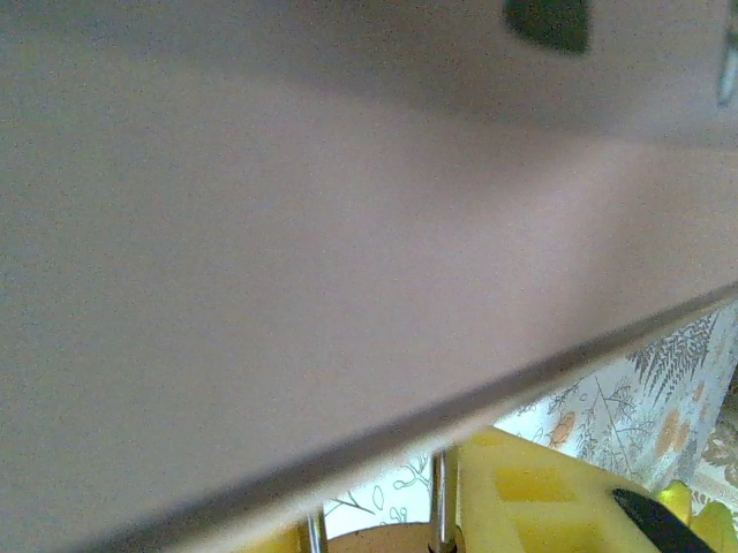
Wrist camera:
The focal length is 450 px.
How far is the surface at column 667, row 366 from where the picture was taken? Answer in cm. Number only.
30

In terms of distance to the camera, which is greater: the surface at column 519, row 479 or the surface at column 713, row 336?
surface at column 713, row 336

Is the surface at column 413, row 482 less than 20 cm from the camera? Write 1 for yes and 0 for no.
1

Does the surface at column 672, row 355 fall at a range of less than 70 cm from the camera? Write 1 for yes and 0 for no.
1

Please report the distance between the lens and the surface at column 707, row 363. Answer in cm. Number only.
36

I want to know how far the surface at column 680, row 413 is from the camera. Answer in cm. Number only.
35

